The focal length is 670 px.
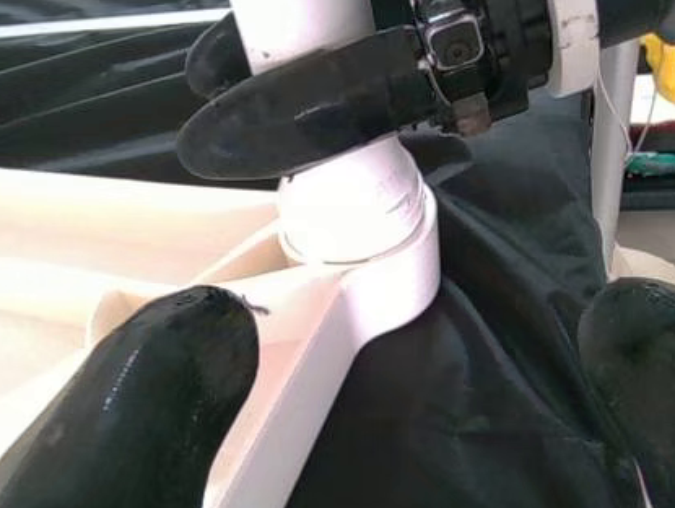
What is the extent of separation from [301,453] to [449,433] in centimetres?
5.5

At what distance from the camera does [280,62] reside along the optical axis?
181mm

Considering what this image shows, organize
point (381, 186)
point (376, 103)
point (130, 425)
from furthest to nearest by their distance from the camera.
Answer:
1. point (381, 186)
2. point (376, 103)
3. point (130, 425)

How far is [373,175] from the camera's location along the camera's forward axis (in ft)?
0.777

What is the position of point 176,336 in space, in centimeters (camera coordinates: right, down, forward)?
(-2.0, 1.0, 8.2)

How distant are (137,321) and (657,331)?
6.5 cm

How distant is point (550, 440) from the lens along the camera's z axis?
23.2cm

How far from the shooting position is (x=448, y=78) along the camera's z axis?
0.553 ft

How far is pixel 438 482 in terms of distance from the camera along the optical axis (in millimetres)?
229

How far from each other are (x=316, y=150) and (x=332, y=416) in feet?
0.388

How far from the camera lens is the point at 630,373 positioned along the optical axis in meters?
0.084

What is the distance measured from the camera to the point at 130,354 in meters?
0.076

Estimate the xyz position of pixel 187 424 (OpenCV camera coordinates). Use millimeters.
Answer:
(-17, 20, 76)

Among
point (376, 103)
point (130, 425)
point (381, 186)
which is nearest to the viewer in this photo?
point (130, 425)

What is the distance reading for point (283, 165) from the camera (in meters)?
0.191

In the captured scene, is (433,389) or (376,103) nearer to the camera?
(376,103)

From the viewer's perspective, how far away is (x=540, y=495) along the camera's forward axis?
0.711ft

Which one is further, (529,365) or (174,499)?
(529,365)

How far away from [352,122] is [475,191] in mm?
190

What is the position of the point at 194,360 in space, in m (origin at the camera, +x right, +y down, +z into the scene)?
(-0.018, 0.013, 0.082)

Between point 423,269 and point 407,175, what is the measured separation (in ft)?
0.139

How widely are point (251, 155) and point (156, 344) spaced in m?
0.111

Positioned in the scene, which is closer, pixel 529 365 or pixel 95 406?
pixel 95 406
